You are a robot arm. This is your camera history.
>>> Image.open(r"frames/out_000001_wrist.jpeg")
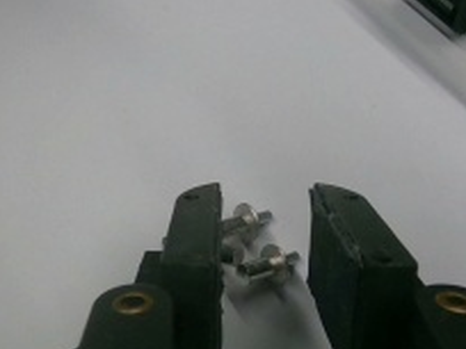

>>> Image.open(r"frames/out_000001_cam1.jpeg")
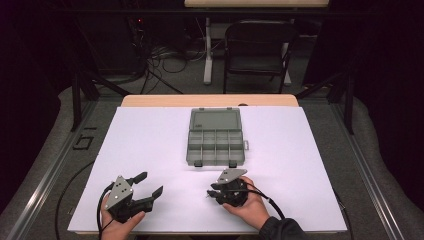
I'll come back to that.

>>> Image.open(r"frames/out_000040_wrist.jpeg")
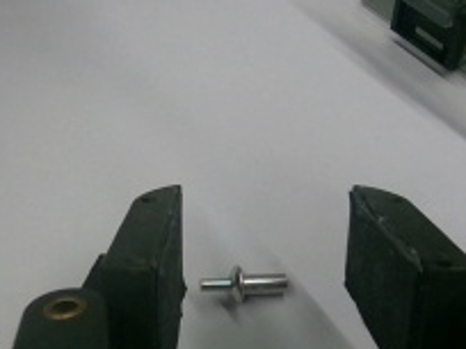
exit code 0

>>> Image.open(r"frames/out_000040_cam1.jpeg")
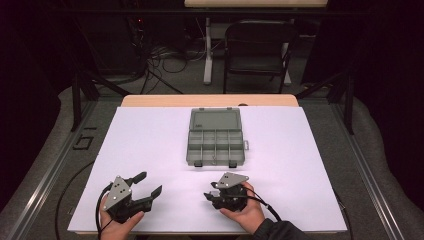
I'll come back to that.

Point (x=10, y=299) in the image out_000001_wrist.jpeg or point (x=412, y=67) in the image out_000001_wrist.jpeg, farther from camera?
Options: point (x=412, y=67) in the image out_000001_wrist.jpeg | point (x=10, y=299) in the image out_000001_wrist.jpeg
point (x=412, y=67) in the image out_000001_wrist.jpeg
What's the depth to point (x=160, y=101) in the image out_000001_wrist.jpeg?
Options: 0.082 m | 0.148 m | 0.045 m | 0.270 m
0.148 m
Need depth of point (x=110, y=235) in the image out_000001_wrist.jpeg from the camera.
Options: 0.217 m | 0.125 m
0.125 m
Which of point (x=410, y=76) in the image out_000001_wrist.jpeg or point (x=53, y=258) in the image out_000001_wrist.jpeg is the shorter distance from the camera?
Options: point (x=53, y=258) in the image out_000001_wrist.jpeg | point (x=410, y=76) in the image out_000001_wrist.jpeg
point (x=53, y=258) in the image out_000001_wrist.jpeg
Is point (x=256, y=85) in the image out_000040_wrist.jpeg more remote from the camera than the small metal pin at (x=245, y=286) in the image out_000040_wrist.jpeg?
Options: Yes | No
Yes
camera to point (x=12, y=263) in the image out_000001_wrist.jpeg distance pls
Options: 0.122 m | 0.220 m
0.122 m
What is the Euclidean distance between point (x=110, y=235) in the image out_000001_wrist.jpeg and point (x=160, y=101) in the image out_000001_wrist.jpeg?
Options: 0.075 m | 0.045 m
0.045 m
